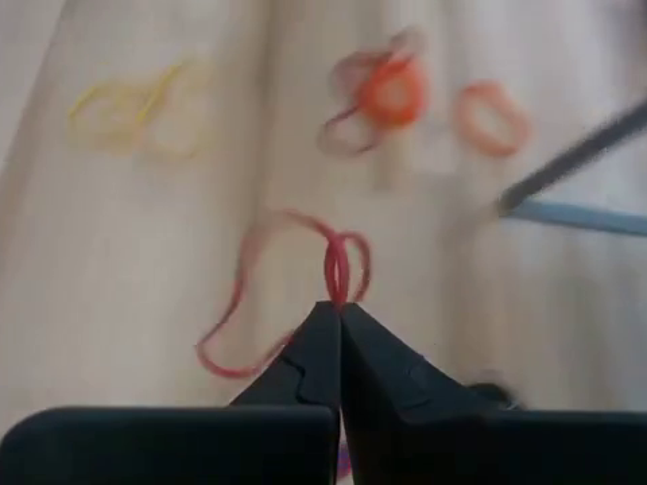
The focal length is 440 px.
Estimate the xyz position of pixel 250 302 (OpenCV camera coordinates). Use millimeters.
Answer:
(-40, 32, 233)

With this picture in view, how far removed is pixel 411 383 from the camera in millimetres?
66

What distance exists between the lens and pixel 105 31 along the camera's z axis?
0.272 meters

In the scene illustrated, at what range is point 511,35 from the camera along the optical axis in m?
0.392

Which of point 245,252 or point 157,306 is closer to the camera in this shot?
point 157,306

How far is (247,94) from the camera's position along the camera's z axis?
0.934ft

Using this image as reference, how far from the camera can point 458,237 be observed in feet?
0.952

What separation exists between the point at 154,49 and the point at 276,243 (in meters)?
0.154

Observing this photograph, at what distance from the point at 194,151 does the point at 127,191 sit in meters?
0.047

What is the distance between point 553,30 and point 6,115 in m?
0.448

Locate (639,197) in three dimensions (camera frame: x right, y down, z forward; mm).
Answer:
(251, -36, 357)

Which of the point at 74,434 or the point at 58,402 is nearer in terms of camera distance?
the point at 74,434

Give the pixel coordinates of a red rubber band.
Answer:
[276, 303]

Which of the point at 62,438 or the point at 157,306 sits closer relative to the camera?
the point at 62,438

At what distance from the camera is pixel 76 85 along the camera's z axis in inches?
9.91

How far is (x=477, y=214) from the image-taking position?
0.302 m

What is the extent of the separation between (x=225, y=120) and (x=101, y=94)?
0.244ft

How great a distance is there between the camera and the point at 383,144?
11.89 inches
